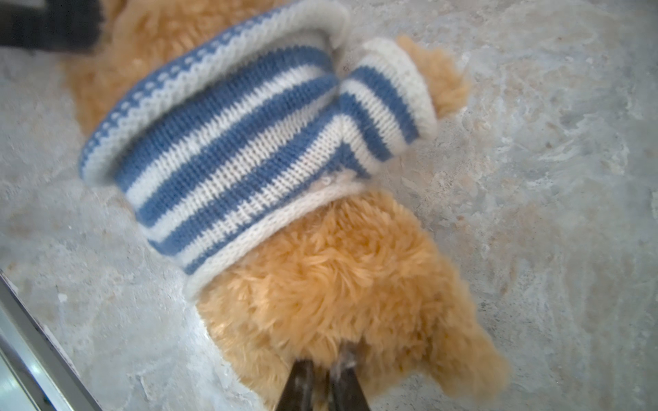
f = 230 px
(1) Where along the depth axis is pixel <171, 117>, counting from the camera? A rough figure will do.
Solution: About 7cm
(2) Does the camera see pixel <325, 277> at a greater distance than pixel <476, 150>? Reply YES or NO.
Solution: NO
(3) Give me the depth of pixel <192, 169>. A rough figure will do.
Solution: About 7cm
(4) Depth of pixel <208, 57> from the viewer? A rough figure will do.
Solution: About 6cm
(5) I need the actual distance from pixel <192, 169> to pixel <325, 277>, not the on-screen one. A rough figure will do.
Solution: About 5cm
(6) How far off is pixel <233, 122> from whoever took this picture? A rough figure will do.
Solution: About 7cm
